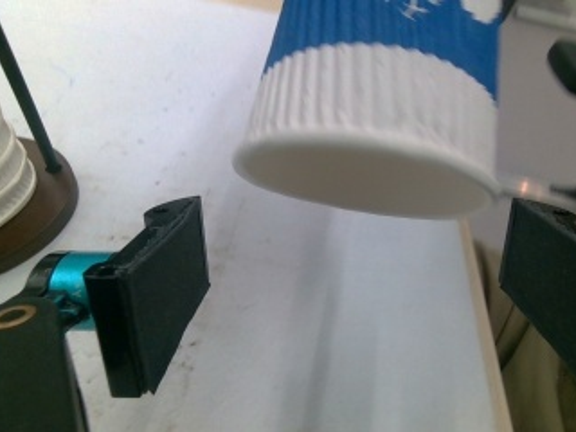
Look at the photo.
Operator: If I'm looking through this camera, how far away is the spot at pixel [252, 62]? No need to be exact.
Robot: about 37 cm
Operator: Along the viewing direction, how far away is the spot at pixel [224, 186]? No need to be exact.
Robot: about 26 cm
Operator: Between the spot at pixel [449, 321] and the spot at pixel [252, 62], what's the distance? No need to be exact.
Robot: about 29 cm
Operator: i need the depth for the spot at pixel [414, 380]
No need to be exact.
Robot: about 18 cm
Operator: Which is the closer of the two, the spot at pixel [40, 396] or the spot at pixel [508, 171]?
Robot: the spot at pixel [40, 396]
